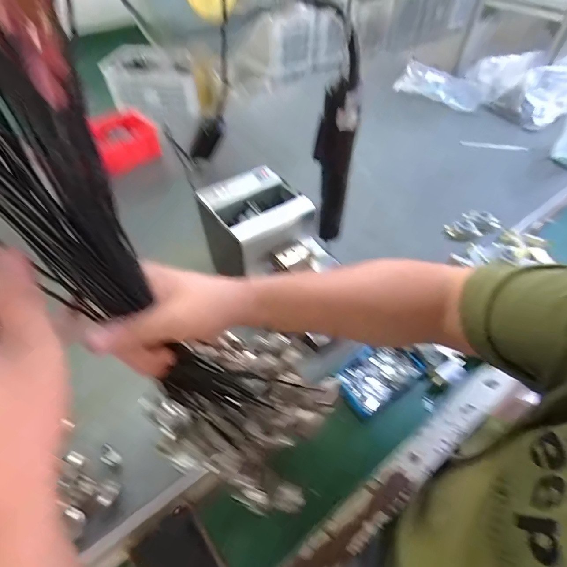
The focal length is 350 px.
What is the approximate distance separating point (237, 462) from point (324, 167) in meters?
0.329

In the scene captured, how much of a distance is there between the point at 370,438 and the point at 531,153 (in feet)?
2.786

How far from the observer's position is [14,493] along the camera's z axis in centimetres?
15.5

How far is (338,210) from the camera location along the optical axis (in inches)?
17.58

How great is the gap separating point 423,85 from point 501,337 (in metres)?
0.890

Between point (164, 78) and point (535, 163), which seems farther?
point (164, 78)

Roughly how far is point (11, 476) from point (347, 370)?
0.397m

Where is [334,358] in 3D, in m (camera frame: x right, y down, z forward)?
(0.072, 0.107, 0.493)

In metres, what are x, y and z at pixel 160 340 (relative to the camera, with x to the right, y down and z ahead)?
(-0.087, 0.040, 0.245)

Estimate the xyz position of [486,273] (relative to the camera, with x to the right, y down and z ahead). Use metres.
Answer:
(0.180, -0.009, 0.306)

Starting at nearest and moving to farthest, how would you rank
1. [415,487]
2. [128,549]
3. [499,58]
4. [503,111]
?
[128,549] < [415,487] < [503,111] < [499,58]

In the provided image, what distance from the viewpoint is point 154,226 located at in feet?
2.748

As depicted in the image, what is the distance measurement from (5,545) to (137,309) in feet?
0.429

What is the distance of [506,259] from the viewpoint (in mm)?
563

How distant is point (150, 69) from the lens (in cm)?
167.4

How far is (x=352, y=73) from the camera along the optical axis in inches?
13.18

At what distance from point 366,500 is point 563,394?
0.256 meters

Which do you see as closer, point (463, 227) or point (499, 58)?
point (463, 227)

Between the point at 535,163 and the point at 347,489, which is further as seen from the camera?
the point at 535,163

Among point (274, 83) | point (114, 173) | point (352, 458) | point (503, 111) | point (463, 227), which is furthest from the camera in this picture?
point (274, 83)

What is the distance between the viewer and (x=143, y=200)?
2.666 feet

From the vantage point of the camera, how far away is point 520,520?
0.770 feet

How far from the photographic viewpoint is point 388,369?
0.492 metres
